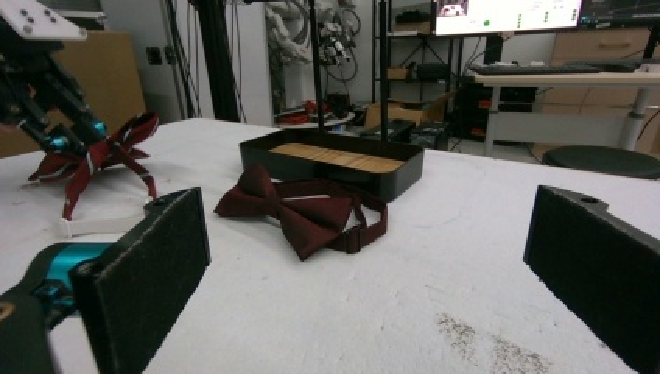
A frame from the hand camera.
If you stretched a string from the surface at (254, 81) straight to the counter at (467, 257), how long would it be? Approx. 90.4 inches.
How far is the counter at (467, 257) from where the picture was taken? Approx. 8.8 inches.
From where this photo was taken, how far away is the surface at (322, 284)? Approx. 8.1 inches.
